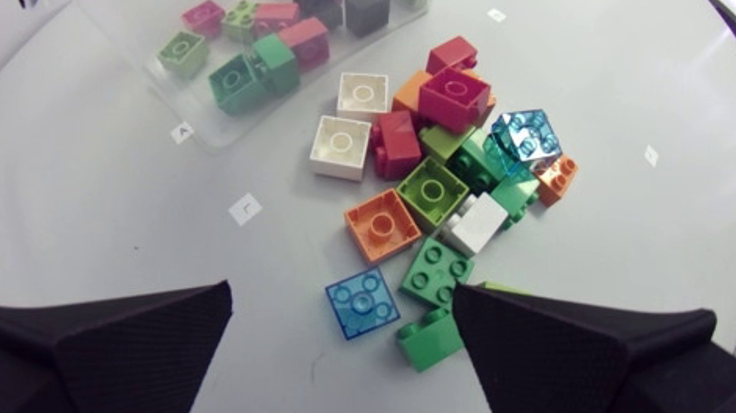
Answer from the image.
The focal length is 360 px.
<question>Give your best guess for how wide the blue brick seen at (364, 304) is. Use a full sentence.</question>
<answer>For the blue brick seen at (364, 304), the width is 3.1 cm.</answer>
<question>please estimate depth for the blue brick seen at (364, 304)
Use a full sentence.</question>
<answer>The distance between the lens and the blue brick seen at (364, 304) is 18.2 cm.</answer>
